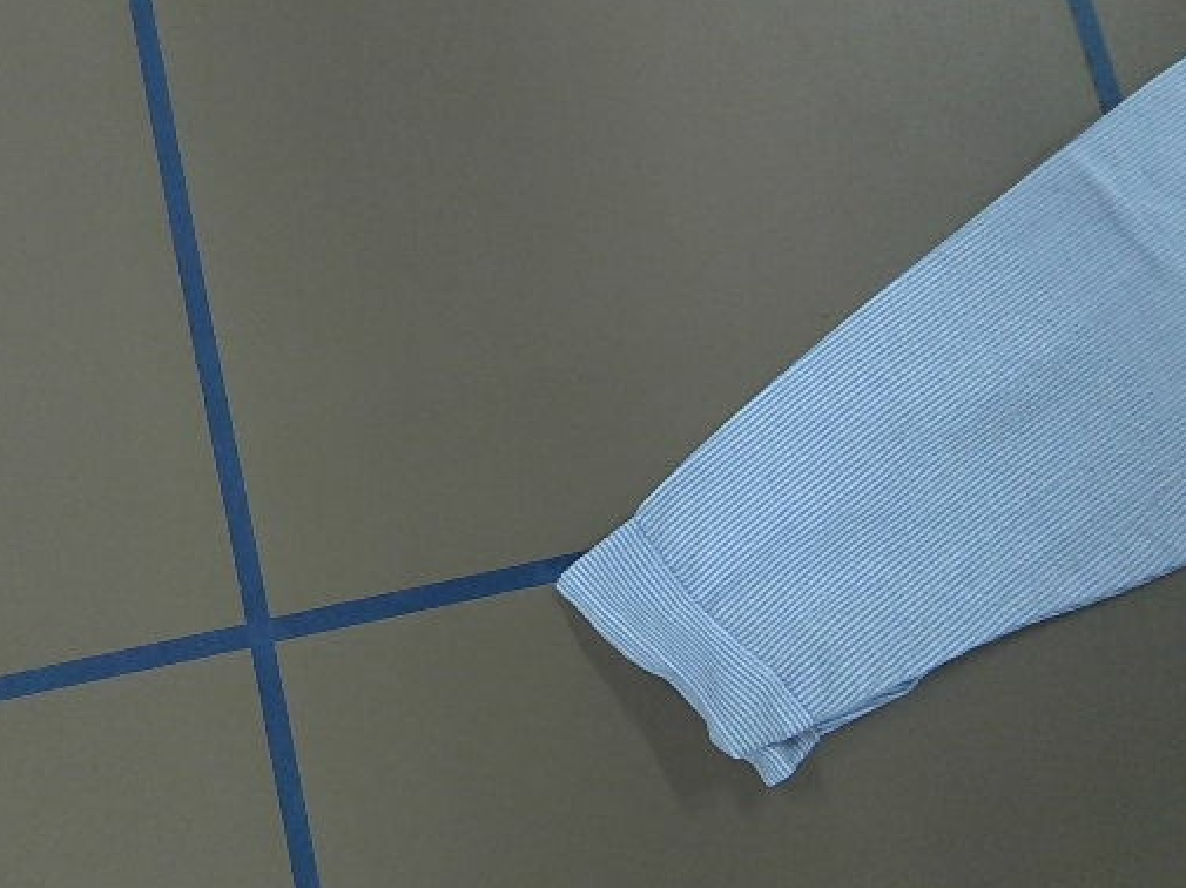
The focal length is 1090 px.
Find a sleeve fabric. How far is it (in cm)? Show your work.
Position in the image: (964, 471)
Edges: (861, 307), (1092, 601)
Size in the image = sqrt((1092 - 861)^2 + (601 - 307)^2) = 374 px
Physical size: about 14.8 cm
Distance = focal length * physical size / size in the image = 1090 * 14.8 / 374 = 43.1 cm
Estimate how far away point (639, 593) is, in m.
0.44
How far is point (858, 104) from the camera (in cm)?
46.7
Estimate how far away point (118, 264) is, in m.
0.47
